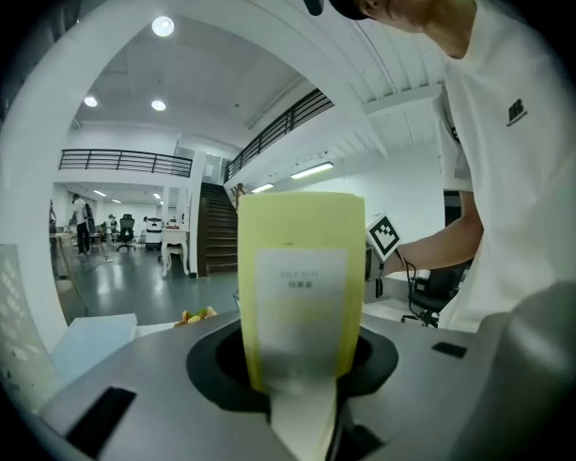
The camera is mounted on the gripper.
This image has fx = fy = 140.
Give me the depth of pixel (215, 307). Tell me briefly.
Approximately 4.4 ft.

what is distance between pixel (215, 307) and pixel (406, 148)
Tell me briefly.
~12.9 ft

Estimate how far from the lens pixel (337, 246) is. Tell me briefly.
About 0.2 ft from the camera.

Estimate the camera's range to pixel (406, 148). Tell me briefly.
It's about 6.7 ft away.

Tell me by how much pixel (286, 122) is farther from the camera than pixel (279, 252). Tell me briefly.
9.5 ft more distance.

Please verify whether the lens is less than 8 ft from pixel (234, 140).
no

Camera-to-pixel (325, 293) range? Tell me briefly.
Pixel (325, 293) sits about 0.2 ft away.

Calculate the distance from pixel (234, 140) to pixel (279, 252). Tell me briefly.
Roughly 24.6 ft in a straight line.

